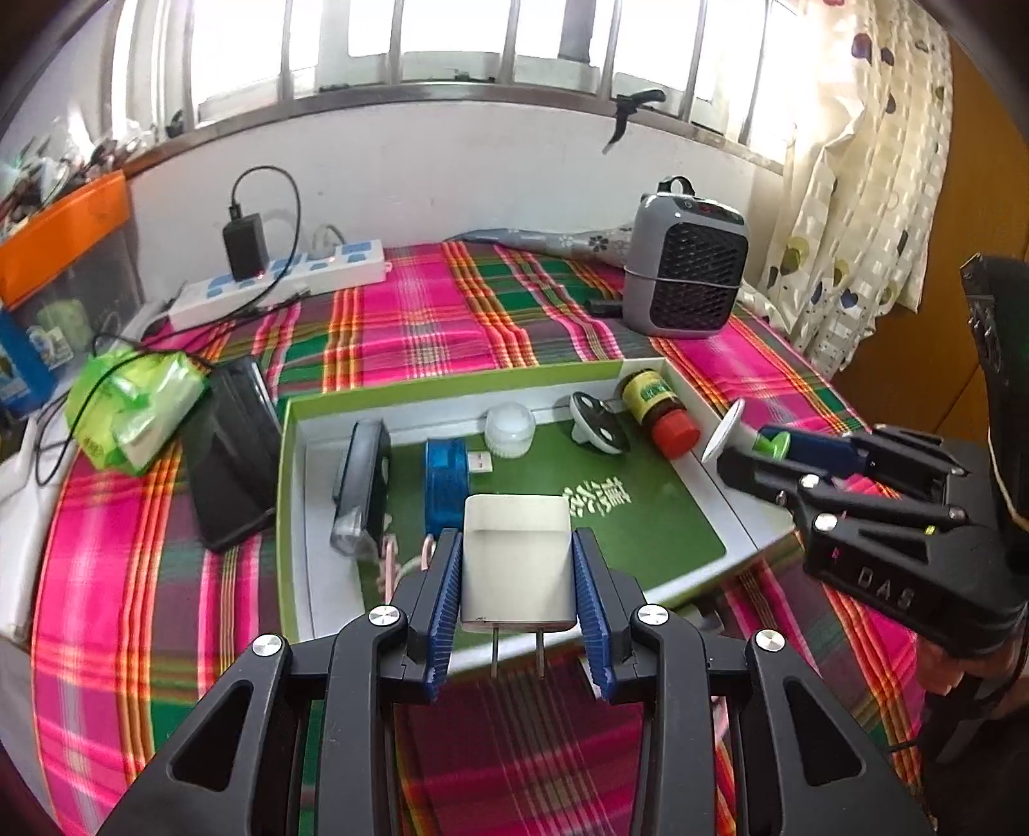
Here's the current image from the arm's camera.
Question: For a person facing the camera, which one is on their right, the blue USB stick near 446,476 or the black phone near 235,456?
Answer: the black phone

Question: In standard image pixel coordinates, would the check x(the white plug charger near 516,559) > x(the power strip near 282,289) pass?
Answer: yes

Question: Would the blue USB stick near 446,476 need a longer hook than the power strip near 282,289 to pull it in to the camera?
Answer: no

